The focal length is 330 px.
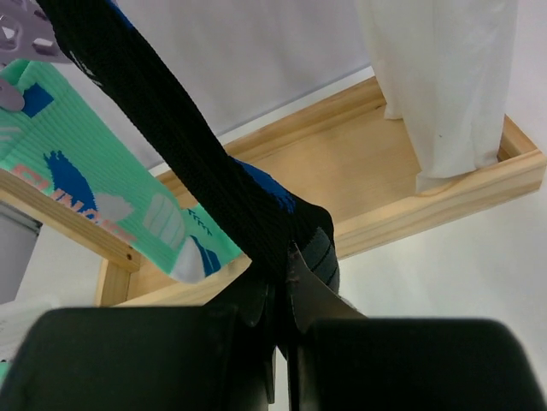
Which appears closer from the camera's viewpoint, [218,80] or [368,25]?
[368,25]

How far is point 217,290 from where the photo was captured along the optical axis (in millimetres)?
418

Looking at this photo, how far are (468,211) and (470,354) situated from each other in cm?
38.4

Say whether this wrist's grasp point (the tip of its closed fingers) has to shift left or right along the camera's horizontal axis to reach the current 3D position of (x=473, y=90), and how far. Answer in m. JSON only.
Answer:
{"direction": "right", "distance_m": 0.136}

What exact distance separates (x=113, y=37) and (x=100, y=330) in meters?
0.07

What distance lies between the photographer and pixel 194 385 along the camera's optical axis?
0.03 m

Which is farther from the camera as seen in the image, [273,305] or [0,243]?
[0,243]

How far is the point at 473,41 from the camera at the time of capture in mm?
200

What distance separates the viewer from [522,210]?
0.35 m

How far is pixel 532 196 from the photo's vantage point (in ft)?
1.16

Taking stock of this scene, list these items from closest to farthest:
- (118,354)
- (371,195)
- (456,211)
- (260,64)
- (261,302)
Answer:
(118,354), (261,302), (456,211), (371,195), (260,64)

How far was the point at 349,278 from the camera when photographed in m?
0.38

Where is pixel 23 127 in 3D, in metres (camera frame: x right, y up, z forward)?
(-0.162, 0.050, 0.210)

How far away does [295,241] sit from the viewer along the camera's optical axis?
140 mm

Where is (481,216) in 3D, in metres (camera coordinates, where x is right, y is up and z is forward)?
(0.223, -0.011, 0.363)

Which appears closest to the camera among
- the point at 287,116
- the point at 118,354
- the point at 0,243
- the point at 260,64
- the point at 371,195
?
the point at 118,354

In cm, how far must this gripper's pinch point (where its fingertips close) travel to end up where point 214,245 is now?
23.8

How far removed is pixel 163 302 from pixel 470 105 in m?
0.39

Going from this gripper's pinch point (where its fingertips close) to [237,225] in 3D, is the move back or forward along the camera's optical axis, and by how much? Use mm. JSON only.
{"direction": "back", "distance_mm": 47}

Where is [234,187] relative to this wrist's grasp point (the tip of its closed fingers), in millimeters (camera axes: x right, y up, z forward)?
(-14, 25, -48)

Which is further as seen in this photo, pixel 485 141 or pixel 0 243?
pixel 0 243

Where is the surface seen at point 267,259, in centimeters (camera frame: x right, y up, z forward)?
(-0.3, -1.7, 10.9)

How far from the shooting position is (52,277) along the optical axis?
24.35 inches

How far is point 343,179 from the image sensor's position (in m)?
0.46

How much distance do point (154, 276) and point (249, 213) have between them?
0.45m

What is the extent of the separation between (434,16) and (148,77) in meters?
0.18

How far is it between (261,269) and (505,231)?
0.34 meters
